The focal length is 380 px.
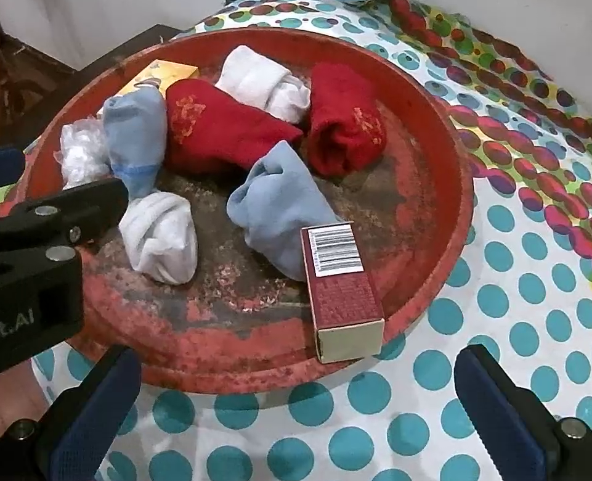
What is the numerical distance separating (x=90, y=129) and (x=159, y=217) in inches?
4.17

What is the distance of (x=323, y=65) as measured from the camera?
276 millimetres

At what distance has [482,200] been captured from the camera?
0.270m

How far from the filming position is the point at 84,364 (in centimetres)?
19.7

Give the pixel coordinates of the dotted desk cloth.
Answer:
(514,375)

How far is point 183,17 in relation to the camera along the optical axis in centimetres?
66.2

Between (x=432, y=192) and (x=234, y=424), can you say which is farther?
(x=432, y=192)

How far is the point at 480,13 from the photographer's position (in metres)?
0.344

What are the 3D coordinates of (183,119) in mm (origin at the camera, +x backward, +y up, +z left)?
(-236, 80, 75)

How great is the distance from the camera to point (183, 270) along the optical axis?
0.691 feet

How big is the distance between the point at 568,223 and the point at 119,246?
0.351 meters

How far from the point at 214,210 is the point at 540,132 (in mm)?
324

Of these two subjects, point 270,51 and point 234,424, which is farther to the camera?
point 270,51

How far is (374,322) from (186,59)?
309 mm

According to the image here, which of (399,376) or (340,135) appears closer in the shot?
(399,376)

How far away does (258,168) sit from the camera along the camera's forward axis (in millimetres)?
218

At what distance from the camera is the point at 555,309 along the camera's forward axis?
0.722 ft

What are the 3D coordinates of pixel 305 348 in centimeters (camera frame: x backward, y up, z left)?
(-20.7, -6.1, -0.5)
